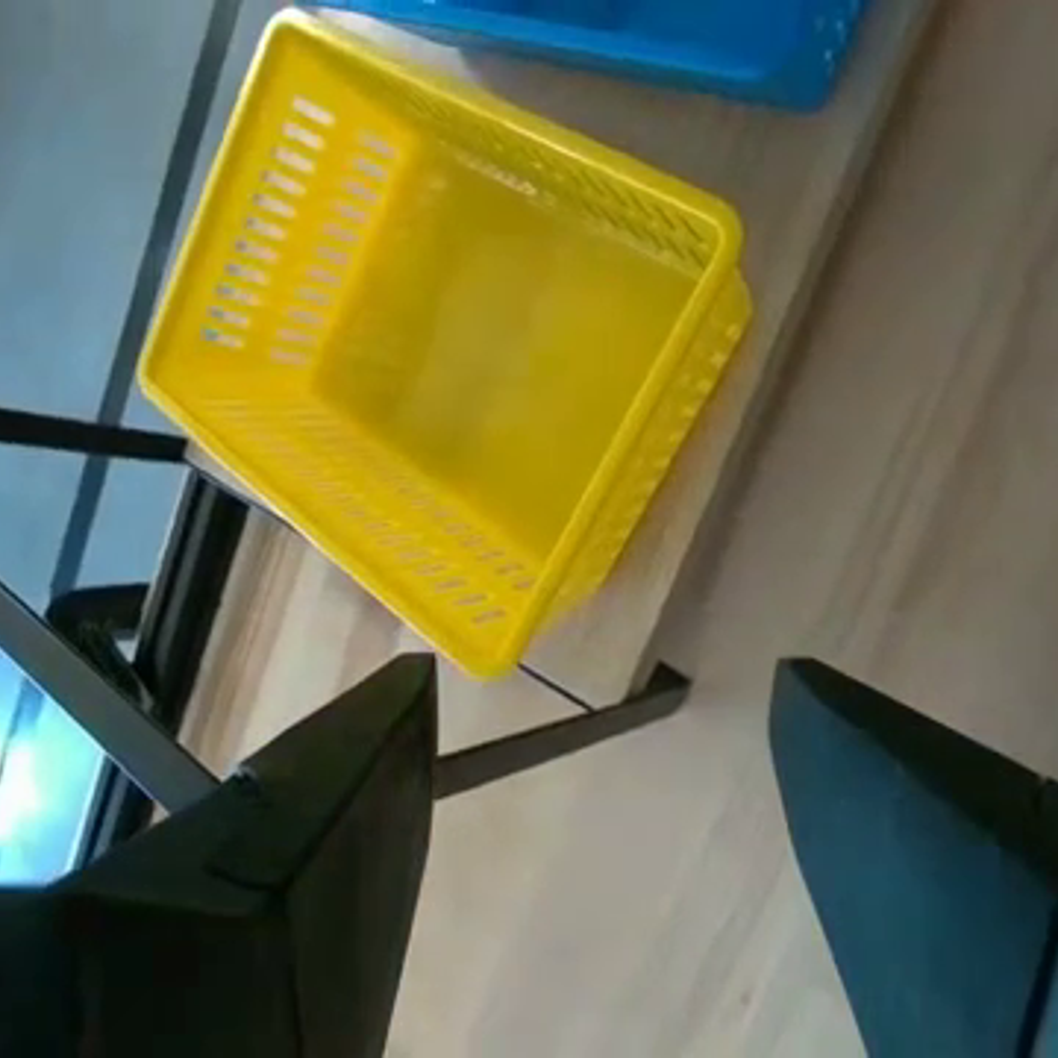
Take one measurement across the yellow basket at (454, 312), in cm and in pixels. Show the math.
Real size ≈ 11.6 cm
Opposite edges: (333, 558), (533, 117)
Apparent size = sqrt((533 - 333)^2 + (558 - 117)^2) = 484 px
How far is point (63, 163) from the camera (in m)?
1.941
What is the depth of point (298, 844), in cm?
6.3
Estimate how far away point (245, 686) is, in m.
0.407
